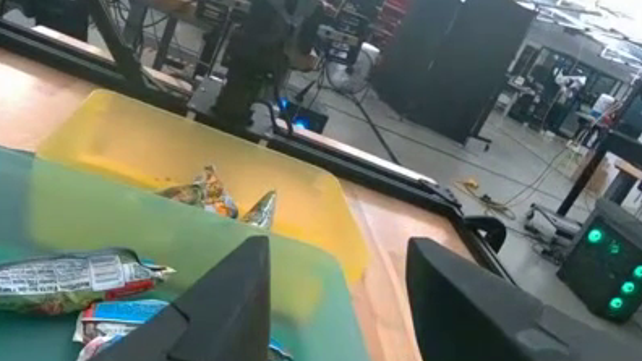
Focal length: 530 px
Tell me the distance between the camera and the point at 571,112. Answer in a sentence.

The point at 571,112 has a depth from the camera of 5.28 m.

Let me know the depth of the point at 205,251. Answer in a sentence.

From the lens, the point at 205,251 is about 0.37 m away.

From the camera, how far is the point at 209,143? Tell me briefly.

The point at 209,143 sits 0.53 m from the camera.

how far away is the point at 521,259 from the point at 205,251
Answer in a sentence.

The segment joining the point at 205,251 and the point at 521,259 has a length of 3.55 m.

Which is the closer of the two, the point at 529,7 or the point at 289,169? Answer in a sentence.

In this photo, of the point at 529,7 and the point at 289,169, the one closer to the camera is the point at 289,169.

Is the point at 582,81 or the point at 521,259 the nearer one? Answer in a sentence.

Of the point at 582,81 and the point at 521,259, the shallower in depth is the point at 521,259.

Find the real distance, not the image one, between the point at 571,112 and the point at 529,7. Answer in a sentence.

The distance separating the point at 571,112 and the point at 529,7 is roughly 1.15 m.

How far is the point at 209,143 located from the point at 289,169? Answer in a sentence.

Taking depth into account, the point at 209,143 and the point at 289,169 are 0.09 m apart.

